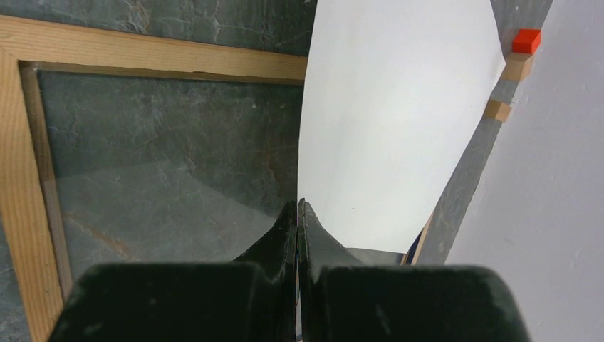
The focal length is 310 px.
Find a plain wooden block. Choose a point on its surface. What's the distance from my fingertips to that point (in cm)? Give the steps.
Where the fingertips would meet: pixel (297, 206), depth ≈ 15.0 cm
Plain wooden block: pixel (518, 60), depth ≈ 41.9 cm
Ahead = object depth − fingertip depth = 41.9 − 15.0 = 26.9 cm
Right of the fingertips ≈ 30.2 cm
Down from the fingertips ≈ -17.0 cm
Straight-line distance = √(ahead² + right² + down²) = √(26.9² + 30.2² + (-17.0)²) = 43.9 cm
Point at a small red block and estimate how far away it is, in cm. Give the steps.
Location: (527, 40)
Edge pixels: (526, 29), (526, 53)
Apparent span = 53 − 29 = 24 px
Actual span ≈ 3.3 cm
Depth = focal length × actual span ÷ apparent span = 310 × 3.3 ÷ 24 = 42.6 cm
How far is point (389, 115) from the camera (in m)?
0.29
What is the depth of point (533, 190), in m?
0.54
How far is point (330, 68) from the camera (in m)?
0.21
